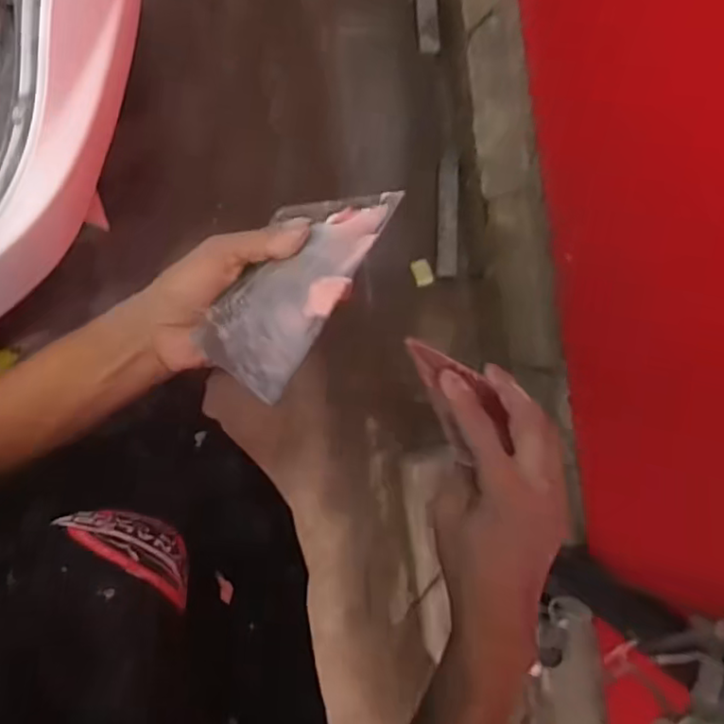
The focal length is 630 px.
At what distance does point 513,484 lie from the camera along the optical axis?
0.419 m

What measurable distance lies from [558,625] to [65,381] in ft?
4.486

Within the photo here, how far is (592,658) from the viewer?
147.3cm

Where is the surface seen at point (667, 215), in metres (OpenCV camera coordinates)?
(0.586, -0.288, 1.250)

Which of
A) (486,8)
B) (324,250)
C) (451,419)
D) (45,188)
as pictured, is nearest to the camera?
(324,250)

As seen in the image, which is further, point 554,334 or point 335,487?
point 335,487

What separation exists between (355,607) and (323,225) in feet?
4.793

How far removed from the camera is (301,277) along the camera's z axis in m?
0.371

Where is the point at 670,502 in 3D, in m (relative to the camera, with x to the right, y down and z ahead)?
(0.606, 0.270, 1.363)

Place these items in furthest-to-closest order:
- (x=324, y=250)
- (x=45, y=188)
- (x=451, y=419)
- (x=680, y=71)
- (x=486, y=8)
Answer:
(x=486, y=8), (x=680, y=71), (x=45, y=188), (x=451, y=419), (x=324, y=250)

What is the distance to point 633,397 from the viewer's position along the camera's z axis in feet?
4.600

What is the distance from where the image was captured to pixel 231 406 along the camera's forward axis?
1.638 meters

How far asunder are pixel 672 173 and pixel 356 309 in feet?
2.578

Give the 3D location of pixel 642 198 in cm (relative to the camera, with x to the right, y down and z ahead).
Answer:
(54.3, -32.4, 125.5)

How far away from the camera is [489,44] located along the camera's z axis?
1.376m

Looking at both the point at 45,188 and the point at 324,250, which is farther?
the point at 45,188

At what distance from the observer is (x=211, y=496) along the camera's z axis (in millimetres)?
454

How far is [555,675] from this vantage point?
1.592 meters

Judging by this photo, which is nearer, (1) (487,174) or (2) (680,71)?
(2) (680,71)

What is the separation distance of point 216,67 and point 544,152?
0.839 metres

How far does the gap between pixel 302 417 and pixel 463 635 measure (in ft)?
4.096

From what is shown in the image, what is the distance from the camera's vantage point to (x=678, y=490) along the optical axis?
133.9 centimetres

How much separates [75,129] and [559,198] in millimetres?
1057
